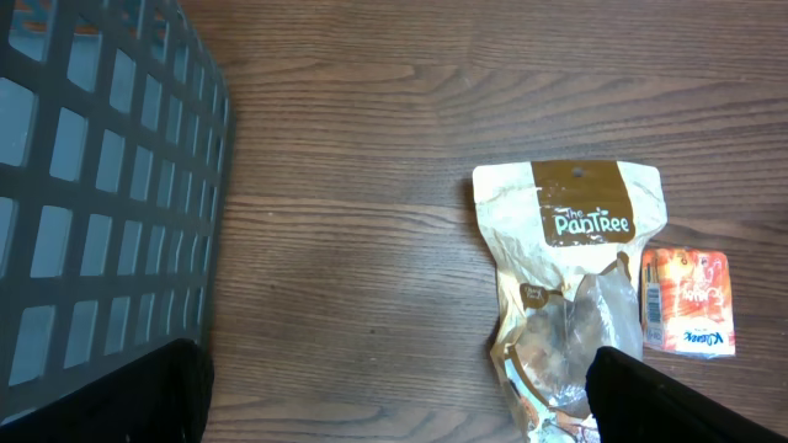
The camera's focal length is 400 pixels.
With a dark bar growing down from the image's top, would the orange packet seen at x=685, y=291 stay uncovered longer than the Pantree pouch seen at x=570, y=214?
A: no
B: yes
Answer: B
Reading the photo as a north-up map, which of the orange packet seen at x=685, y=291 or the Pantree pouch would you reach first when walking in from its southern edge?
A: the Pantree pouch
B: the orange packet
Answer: B
